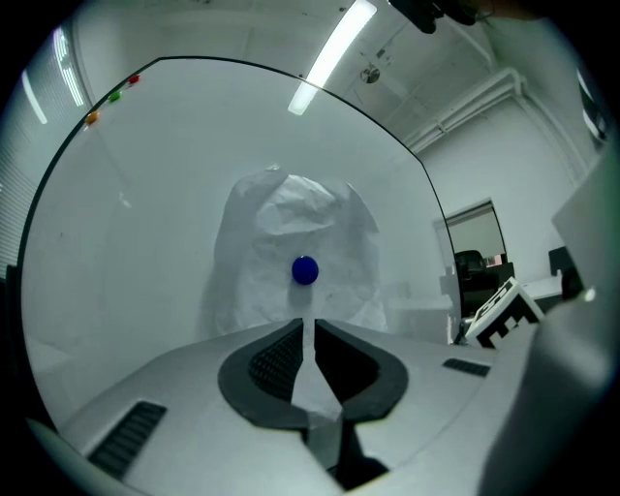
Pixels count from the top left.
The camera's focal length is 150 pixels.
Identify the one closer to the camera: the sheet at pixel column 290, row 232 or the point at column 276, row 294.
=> the point at column 276, row 294
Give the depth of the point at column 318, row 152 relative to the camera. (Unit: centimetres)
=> 21.8 centimetres
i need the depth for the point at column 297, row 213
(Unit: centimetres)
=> 16.3 centimetres
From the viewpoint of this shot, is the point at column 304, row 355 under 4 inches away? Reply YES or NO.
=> NO
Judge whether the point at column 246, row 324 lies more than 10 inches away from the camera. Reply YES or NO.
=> NO
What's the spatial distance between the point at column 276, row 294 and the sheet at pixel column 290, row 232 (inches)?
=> 2.5 inches
